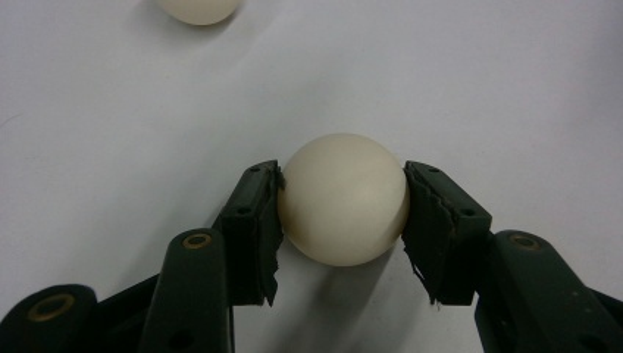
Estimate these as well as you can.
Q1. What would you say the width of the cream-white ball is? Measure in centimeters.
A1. 3.2cm.

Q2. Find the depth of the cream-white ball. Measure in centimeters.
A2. 7.2cm.

